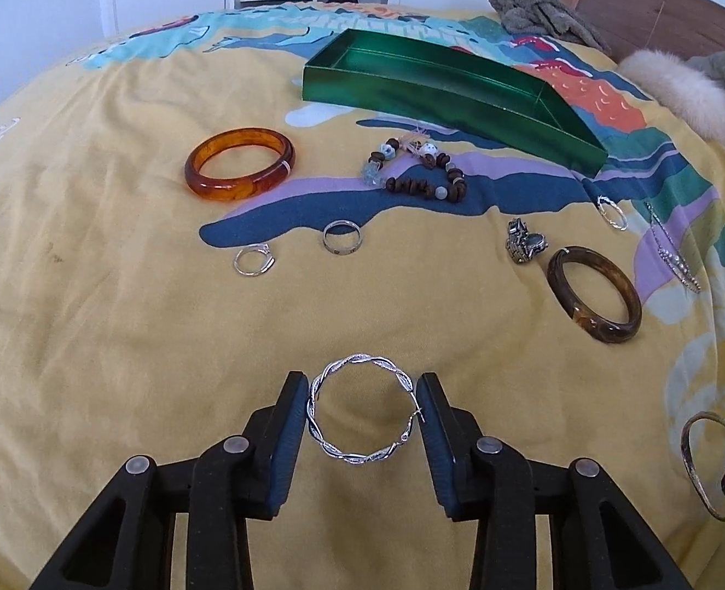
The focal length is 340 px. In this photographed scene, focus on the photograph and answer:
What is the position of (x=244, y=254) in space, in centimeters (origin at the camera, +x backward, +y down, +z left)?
(-16.6, -2.1, 6.1)

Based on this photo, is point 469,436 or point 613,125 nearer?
point 469,436

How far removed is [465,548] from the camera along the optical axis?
0.099m

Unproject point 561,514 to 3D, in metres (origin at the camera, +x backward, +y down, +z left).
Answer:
(-0.059, 0.054, -0.049)

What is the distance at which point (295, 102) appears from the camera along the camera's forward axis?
25.8 cm

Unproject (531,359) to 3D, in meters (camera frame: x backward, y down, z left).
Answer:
(-0.149, 0.031, -0.083)

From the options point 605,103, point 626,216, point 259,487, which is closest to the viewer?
point 259,487

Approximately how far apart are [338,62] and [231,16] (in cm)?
49.0

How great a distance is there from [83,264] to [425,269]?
19.6 cm

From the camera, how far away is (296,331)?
0.477 ft

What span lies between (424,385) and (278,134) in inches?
7.85

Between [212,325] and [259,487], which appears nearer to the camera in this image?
[259,487]

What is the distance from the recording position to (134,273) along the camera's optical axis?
0.149 meters

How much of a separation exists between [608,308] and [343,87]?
0.266 meters

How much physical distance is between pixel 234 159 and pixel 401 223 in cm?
12.6

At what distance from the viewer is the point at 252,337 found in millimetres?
141

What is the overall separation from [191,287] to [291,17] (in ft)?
2.261

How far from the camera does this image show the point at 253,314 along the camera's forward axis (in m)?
0.148

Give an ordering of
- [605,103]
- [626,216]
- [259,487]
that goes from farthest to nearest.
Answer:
[605,103] → [626,216] → [259,487]

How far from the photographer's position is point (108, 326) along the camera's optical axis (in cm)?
13.0

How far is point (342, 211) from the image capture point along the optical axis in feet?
0.617

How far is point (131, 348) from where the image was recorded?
12.7 centimetres

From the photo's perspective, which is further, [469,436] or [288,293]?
[288,293]
